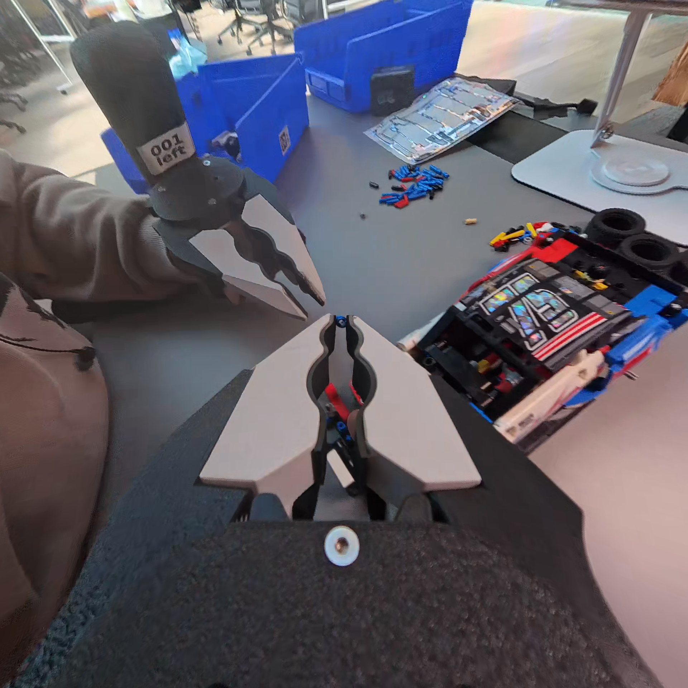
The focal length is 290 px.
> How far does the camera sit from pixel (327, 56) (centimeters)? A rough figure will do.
64 cm
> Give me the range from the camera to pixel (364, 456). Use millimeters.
75 mm
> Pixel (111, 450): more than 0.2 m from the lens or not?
Yep
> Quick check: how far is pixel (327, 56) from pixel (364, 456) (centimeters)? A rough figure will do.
87 cm
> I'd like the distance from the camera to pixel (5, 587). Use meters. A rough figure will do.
0.16 m
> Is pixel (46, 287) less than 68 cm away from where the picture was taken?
Yep
